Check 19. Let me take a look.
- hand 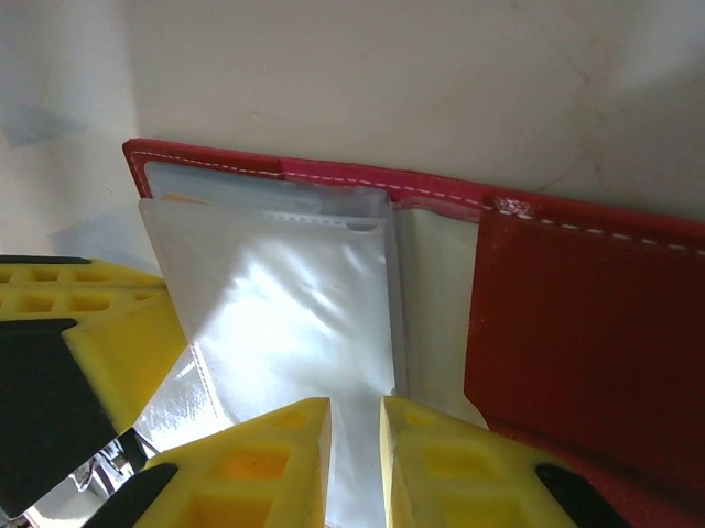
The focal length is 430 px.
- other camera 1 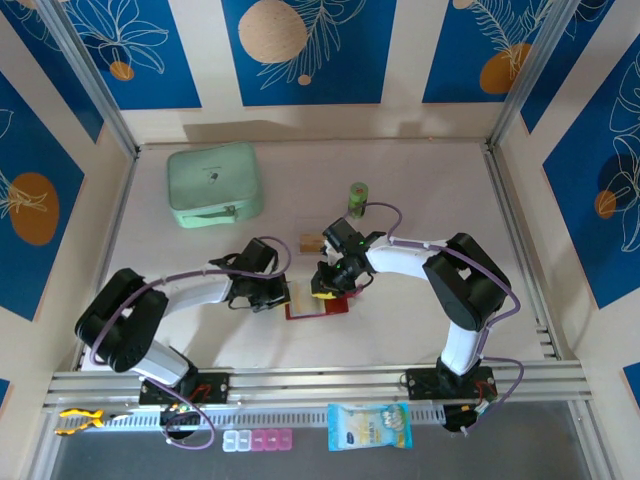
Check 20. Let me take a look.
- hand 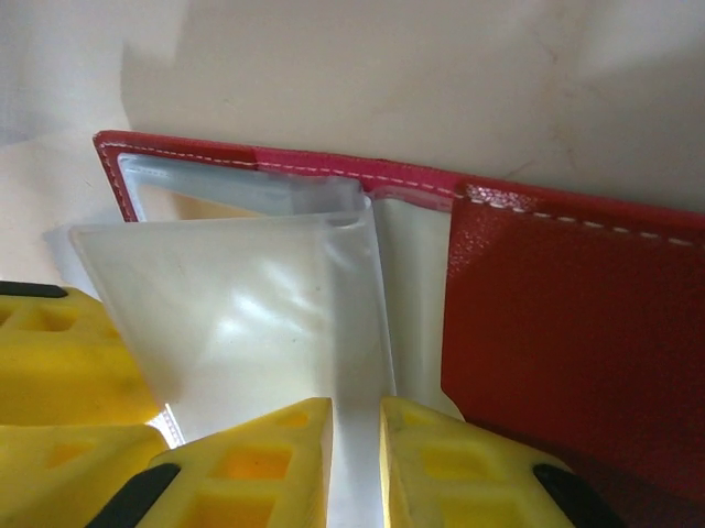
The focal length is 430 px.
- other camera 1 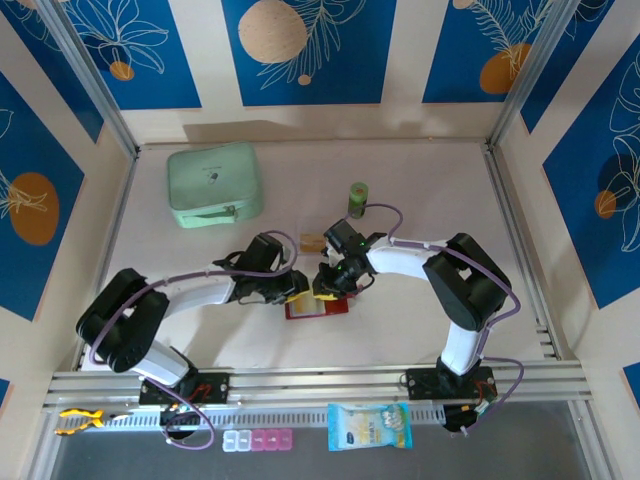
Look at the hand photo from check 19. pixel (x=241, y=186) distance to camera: 3.6 inches
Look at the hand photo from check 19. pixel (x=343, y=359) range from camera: 3.5 inches
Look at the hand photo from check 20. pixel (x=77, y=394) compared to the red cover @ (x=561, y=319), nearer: The red cover @ (x=561, y=319)
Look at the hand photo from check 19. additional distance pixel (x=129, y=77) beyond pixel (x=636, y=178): 2.2 inches
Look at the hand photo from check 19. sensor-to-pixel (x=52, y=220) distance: 7.7 inches
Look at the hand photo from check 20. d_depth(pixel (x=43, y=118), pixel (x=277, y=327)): 2.2 inches
